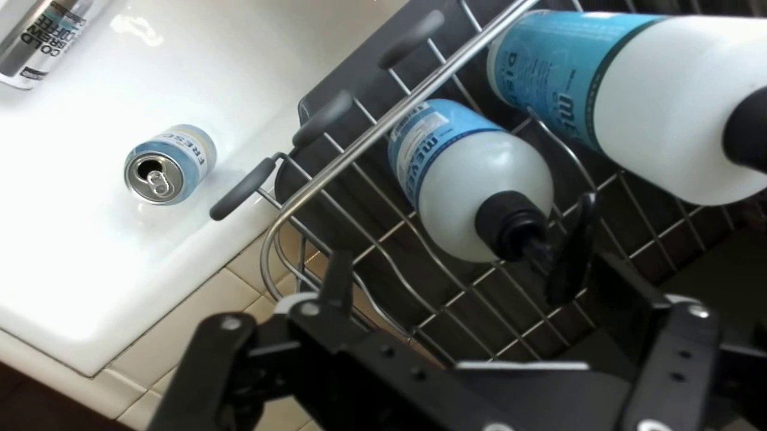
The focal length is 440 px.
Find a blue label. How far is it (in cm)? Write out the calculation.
Pixel: (440, 121)
Edges: (396, 176), (468, 109)
Apparent size = sqrt((468 - 396)^2 + (176 - 109)^2) = 98 px
Real size ≈ 5.8 cm
Distance = focal length * real size / apparent size = 440 * 5.8 / 98 = 26.0 cm
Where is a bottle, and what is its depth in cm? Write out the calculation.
Pixel: (472, 174)
Edges: (458, 258), (525, 142)
Apparent size = sqrt((525 - 458)^2 + (258 - 142)^2) = 134 px
Real size ≈ 6.4 cm
Distance = focal length * real size / apparent size = 440 * 6.4 / 134 = 21.0 cm
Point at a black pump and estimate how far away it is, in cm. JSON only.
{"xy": [510, 220], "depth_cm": 18.0}
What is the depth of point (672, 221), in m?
0.390
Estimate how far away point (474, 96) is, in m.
0.315
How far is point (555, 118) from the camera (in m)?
0.225
